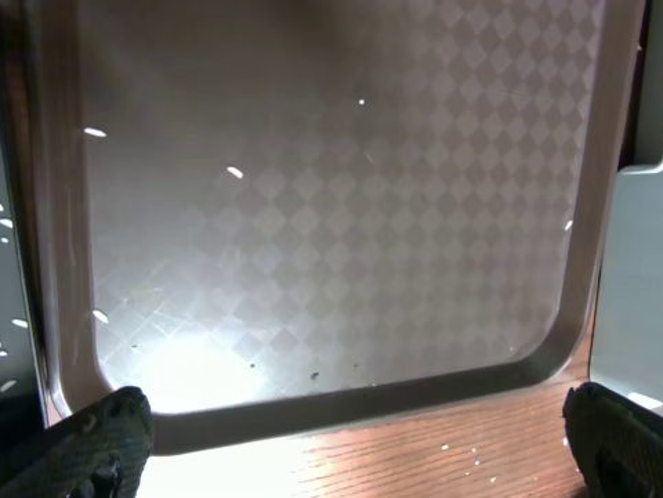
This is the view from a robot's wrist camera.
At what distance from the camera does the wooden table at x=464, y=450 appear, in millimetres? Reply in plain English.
The camera is separated from the wooden table at x=464, y=450 by 291 millimetres.
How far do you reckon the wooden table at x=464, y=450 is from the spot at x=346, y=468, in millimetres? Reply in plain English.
The wooden table at x=464, y=450 and the spot at x=346, y=468 sit about 86 millimetres from each other.
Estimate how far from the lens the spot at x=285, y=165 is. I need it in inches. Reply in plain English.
In this image, the depth of the spot at x=285, y=165 is roughly 8.2 inches.
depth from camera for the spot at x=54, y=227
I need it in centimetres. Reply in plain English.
The spot at x=54, y=227 sits 17.2 centimetres from the camera.
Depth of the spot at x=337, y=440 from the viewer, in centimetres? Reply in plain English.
The z-distance from the camera to the spot at x=337, y=440 is 25.3 centimetres.
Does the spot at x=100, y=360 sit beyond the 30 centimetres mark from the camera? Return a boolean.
false
